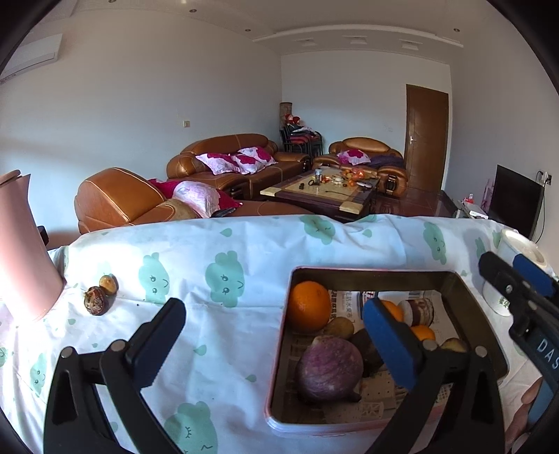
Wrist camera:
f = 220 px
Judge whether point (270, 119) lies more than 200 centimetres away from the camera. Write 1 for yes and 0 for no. 1
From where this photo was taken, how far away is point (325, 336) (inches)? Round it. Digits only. 5
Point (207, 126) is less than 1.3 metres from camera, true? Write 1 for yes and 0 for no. 0
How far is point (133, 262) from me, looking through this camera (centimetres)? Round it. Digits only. 23
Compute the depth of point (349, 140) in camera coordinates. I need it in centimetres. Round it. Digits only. 344
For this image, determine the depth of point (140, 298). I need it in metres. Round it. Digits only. 0.22
